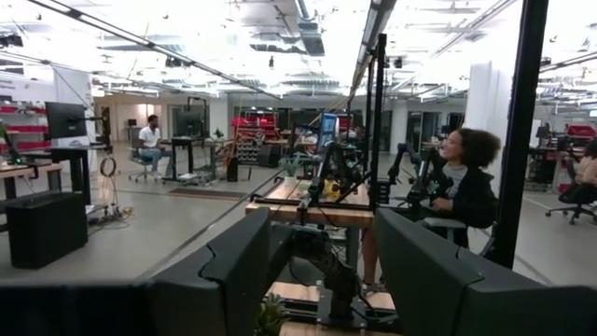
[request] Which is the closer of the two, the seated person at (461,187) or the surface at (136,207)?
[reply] The seated person at (461,187).
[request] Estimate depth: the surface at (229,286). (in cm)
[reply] 6 cm.
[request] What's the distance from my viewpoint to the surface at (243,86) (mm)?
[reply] 5666 mm.
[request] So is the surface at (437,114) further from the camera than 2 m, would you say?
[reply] Yes.
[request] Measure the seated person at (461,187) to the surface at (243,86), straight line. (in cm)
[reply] 459 cm.
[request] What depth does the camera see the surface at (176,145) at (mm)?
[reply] 5646 mm.
